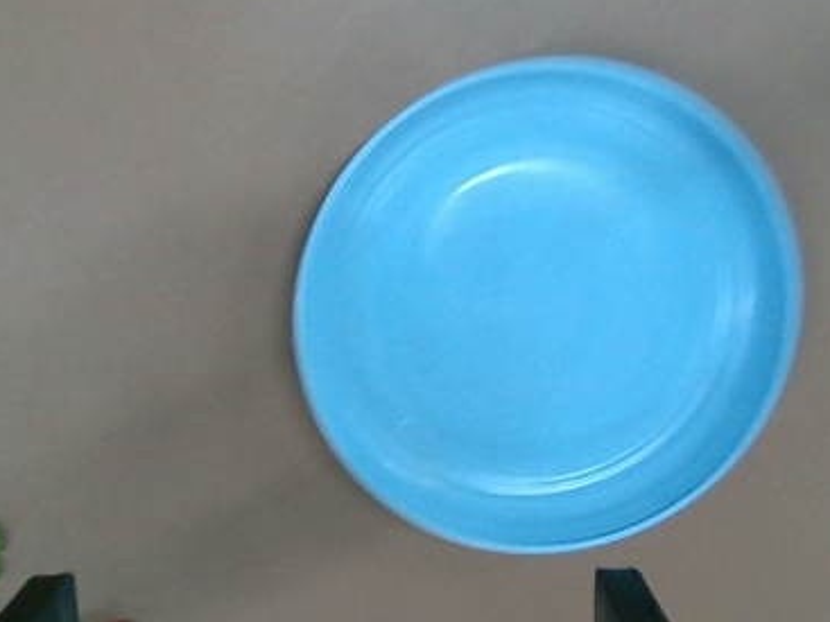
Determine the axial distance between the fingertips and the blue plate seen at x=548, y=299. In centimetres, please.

20.0

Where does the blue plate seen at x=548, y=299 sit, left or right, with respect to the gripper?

right

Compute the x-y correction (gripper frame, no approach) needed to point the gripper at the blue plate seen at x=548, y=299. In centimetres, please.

right by 7.6 / up by 2.4

